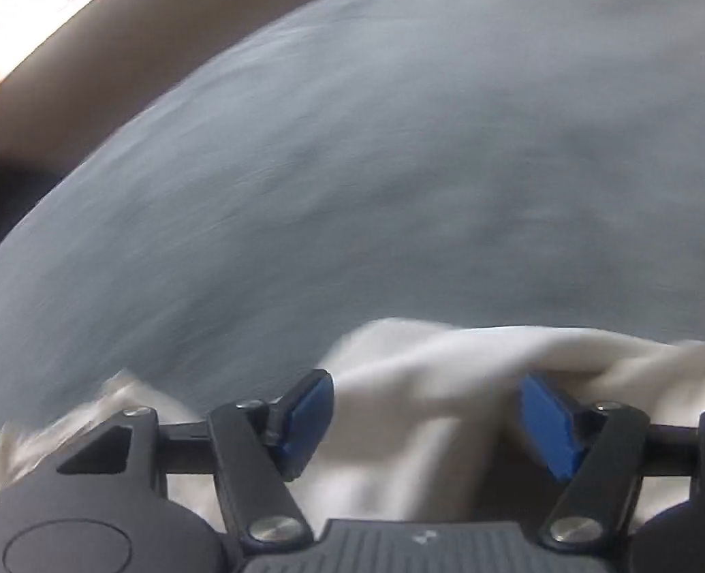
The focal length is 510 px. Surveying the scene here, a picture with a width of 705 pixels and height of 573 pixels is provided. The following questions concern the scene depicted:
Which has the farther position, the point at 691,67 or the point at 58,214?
the point at 58,214

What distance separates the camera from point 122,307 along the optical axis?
1.226 feet

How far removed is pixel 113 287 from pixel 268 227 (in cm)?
16.5

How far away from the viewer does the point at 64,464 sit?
0.071 meters

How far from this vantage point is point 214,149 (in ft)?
1.439

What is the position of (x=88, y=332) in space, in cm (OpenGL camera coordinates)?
(-22.2, -3.9, -38.1)

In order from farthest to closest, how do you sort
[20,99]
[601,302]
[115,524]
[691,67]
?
[20,99]
[691,67]
[601,302]
[115,524]

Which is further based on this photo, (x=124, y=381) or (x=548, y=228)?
(x=124, y=381)

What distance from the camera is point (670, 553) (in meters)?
0.045

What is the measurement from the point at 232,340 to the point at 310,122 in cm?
18.7

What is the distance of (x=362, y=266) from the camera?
0.914ft

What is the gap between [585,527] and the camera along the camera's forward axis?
5.4 cm

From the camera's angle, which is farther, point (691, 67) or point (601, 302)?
point (691, 67)

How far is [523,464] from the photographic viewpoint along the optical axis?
0.177 m

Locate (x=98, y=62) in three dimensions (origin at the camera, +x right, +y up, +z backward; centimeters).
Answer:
(-68.2, 56.5, -111.2)

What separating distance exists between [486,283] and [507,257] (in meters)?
0.017

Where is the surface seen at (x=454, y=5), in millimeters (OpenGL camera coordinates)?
(85, 253, -401)

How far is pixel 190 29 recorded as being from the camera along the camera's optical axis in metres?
1.106

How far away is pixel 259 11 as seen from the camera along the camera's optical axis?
3.605 feet

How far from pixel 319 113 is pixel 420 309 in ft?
0.699

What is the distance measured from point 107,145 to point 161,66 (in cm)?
67.5

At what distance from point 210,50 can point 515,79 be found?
41.69 inches

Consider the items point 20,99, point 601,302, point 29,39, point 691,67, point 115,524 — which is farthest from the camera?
point 29,39
